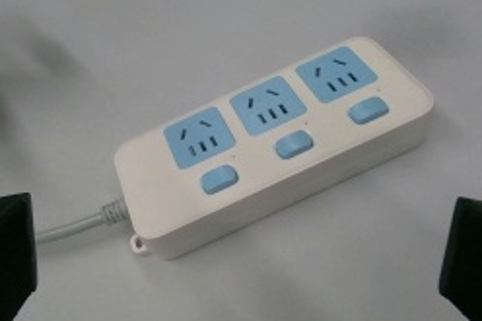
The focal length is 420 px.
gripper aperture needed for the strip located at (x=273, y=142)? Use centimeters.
7.2

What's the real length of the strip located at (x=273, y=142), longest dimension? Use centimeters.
16.4

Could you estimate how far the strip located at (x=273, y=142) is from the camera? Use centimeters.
22.2

